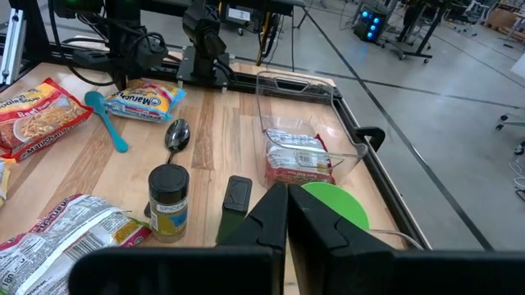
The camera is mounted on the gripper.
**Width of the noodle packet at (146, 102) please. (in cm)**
11.6cm, roughly.

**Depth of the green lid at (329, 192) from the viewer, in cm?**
43.8cm.

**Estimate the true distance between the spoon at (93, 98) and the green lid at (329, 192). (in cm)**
Close to 49.5cm.

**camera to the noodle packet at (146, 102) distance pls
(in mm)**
The noodle packet at (146, 102) sits about 495mm away.

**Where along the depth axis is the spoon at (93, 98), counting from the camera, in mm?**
538mm.

